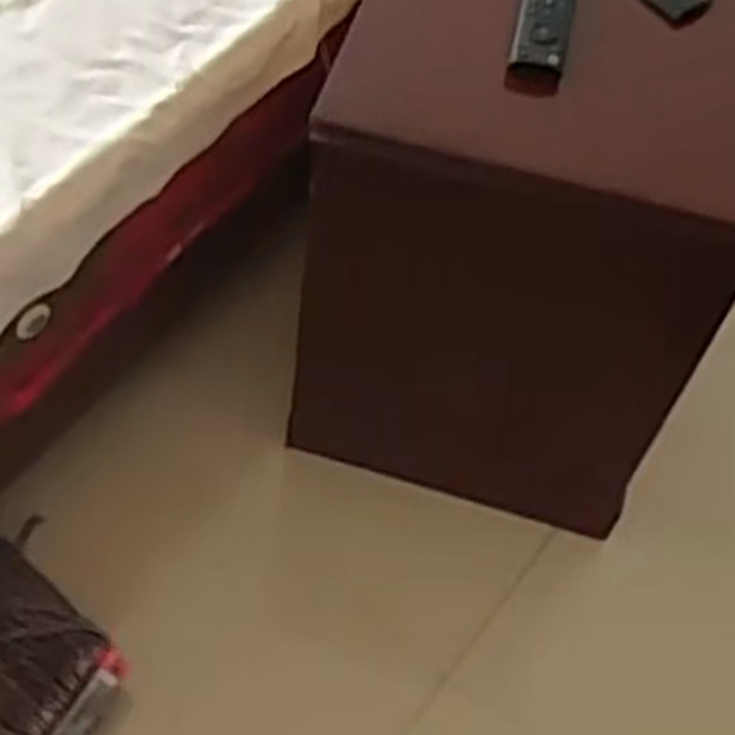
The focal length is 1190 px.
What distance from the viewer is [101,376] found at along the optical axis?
1.331m

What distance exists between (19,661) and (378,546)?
42.2cm

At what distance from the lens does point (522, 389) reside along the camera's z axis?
1.174m

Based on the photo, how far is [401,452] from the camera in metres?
1.306

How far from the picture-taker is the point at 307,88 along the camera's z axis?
114.5 centimetres

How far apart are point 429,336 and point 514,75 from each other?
284mm

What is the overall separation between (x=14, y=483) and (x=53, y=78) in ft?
1.568

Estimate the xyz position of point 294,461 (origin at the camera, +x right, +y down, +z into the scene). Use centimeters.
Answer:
(-8.6, 11.1, 139.4)

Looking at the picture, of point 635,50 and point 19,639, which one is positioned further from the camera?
point 19,639

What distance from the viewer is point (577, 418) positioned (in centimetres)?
117.2

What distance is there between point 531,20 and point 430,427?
455mm

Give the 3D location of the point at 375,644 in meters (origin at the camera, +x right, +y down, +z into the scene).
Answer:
(0.008, 0.302, 1.310)

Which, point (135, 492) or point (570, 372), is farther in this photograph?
point (135, 492)

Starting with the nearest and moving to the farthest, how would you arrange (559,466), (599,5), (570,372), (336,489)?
(599,5), (570,372), (559,466), (336,489)

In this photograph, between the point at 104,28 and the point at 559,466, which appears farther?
the point at 559,466

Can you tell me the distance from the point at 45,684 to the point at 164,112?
0.555 metres

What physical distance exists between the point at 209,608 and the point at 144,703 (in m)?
0.128

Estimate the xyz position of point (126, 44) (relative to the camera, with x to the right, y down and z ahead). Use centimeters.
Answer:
(-21.9, -29.4, 106.4)

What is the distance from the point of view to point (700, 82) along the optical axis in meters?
1.047

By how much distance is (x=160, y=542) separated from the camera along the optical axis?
130.9 centimetres

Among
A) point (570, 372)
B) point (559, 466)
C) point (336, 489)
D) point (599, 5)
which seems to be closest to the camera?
point (599, 5)

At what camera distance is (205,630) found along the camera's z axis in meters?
1.279

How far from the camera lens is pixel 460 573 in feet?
4.488
